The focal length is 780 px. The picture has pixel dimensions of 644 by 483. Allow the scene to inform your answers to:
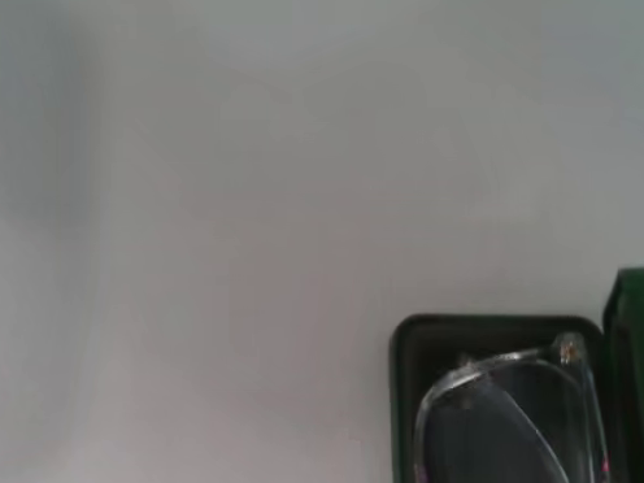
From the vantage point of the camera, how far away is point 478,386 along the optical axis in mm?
239

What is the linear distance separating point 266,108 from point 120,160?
0.175ft

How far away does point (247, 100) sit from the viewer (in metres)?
0.273

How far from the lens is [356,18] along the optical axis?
28.7 centimetres

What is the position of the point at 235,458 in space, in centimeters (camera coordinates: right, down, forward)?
(-2.6, 6.6, 23.7)

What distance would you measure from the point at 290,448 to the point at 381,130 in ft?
0.367

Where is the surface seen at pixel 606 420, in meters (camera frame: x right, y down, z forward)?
(0.084, 0.053, 0.238)

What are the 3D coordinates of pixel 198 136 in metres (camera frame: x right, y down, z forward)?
(-0.042, -0.036, 0.268)

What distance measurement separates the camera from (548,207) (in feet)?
0.887

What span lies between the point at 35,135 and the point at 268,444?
0.128m

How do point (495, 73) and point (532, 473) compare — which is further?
point (495, 73)

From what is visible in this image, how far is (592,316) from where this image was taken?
25.9cm

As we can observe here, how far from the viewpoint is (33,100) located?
10.50 inches

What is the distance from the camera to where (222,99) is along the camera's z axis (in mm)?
273

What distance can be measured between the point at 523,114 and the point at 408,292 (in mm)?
78

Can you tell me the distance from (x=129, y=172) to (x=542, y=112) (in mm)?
145

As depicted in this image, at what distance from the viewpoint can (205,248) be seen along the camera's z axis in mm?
256

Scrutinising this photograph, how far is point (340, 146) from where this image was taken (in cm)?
27.1

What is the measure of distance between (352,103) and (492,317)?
88 millimetres
